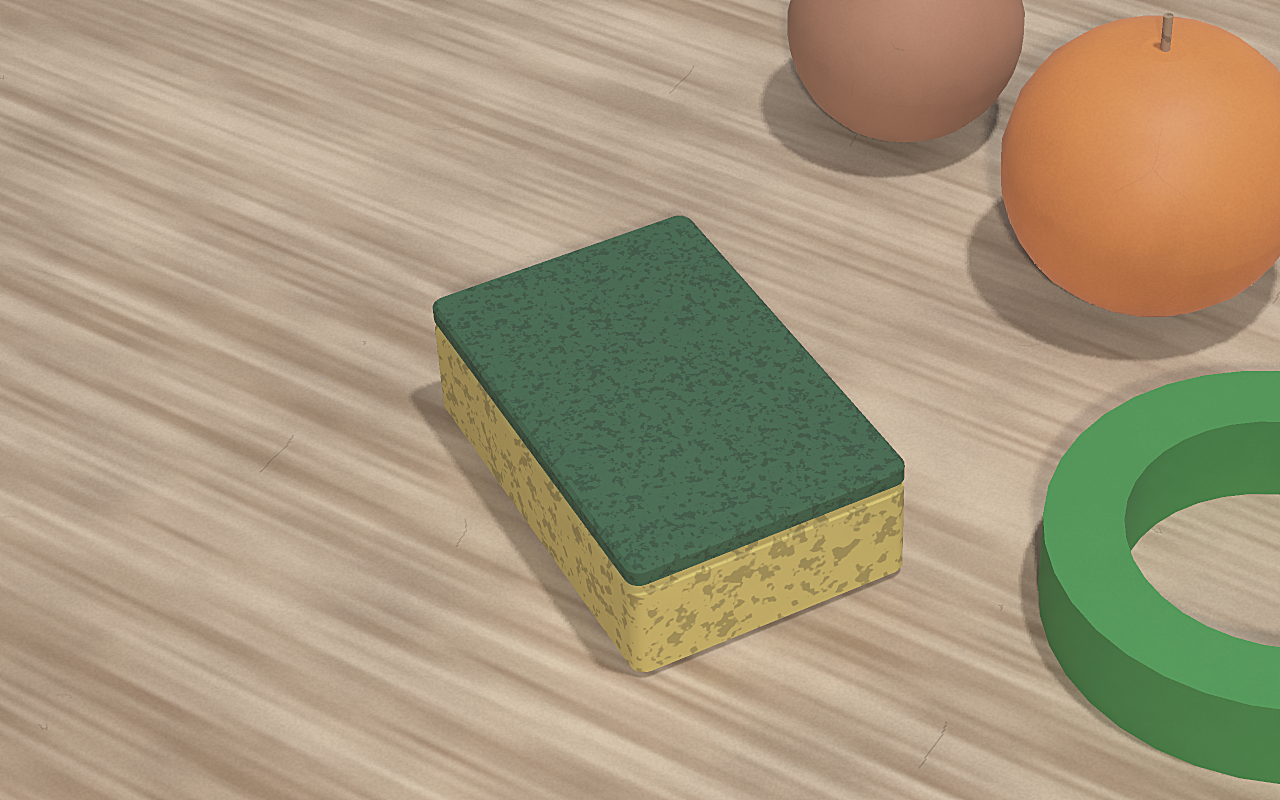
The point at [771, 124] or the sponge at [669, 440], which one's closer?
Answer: It's the sponge at [669, 440].
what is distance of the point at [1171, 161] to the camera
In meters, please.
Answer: It's roughly 0.718 meters from the lens.
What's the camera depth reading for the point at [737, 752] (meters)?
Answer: Its depth is about 0.659 meters.
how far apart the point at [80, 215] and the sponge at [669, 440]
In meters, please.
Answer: Looks like 0.222 meters.
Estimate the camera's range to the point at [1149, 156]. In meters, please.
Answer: Estimated at 0.718 meters.
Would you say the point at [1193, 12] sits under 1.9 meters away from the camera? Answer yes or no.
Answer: yes
